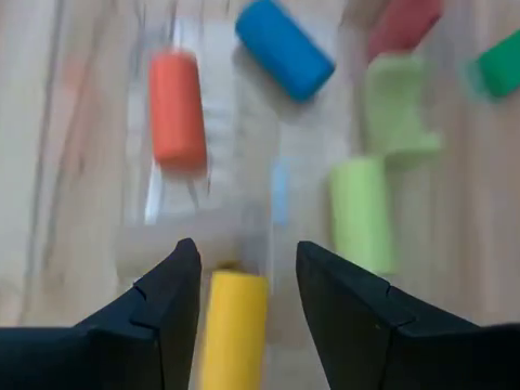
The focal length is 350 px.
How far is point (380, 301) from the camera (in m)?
0.067
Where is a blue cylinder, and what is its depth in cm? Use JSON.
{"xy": [281, 47], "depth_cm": 19.6}
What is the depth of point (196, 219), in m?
0.202
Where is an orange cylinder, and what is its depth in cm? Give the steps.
Position in the image: (177, 126)
Edge pixels: (169, 50), (181, 171)
Span in the image = √((181 − 169)² + (171 − 50)²) = 122 px
Actual span ≈ 6.8 cm
Distance from the camera = focal length × actual span ÷ span in the image = 350 × 6.8 ÷ 122 = 19.5 cm
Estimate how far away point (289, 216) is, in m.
0.206
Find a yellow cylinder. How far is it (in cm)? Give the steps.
Position in the image: (237, 304)
Edge pixels: (206, 329), (264, 334)
Span in the image = √((264 − 206)² + (334 − 329)²) = 58 px
Actual span ≈ 2.9 cm
Distance from the camera = focal length × actual span ÷ span in the image = 350 × 2.9 ÷ 58 = 17.5 cm
